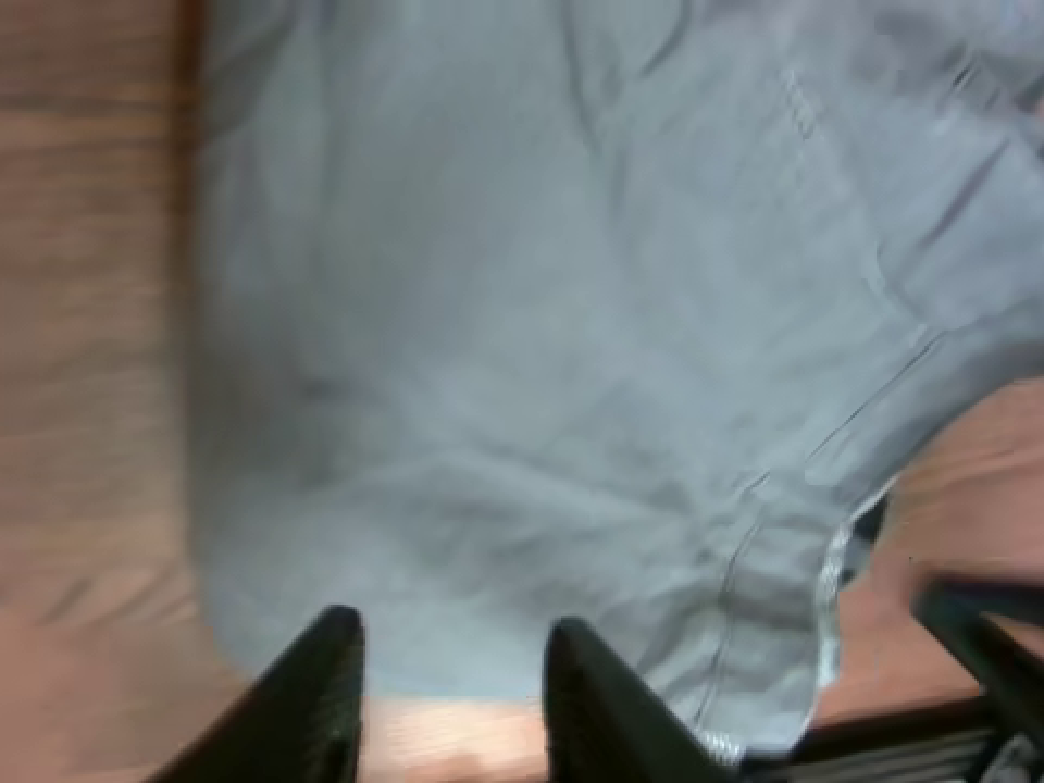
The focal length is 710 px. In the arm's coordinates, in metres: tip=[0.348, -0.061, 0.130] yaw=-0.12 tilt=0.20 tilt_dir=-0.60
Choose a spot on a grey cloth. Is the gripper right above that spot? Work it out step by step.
Grey cloth: pixel (638, 249)
Going straight down, the gripper lands at: (375, 272)
Offset right in the picture ≈ 0.082 m
Offset up in the picture ≈ 0.002 m
Picture right, in the arm's axes = (cos(yaw), sin(yaw)) = (cos(-0.12), sin(-0.12)) = (0.993, -0.120)
Picture up, in the arm's axes = (-sin(yaw), cos(yaw)) = (0.120, 0.993)
Move = offset right · picture right + offset up · picture up = 0.082 · (0.993, -0.120) + 0.002 · (0.120, 0.993) = (0.082, -0.008) m
Target = tip + move = (0.348, -0.061) + (0.082, -0.008) = (0.430, -0.069) m
Distance to move = √(0.082² + (-0.008)²) = 0.082 m
Lined up (within 0.02 m)? 0.082 ≥ 0.02, so no
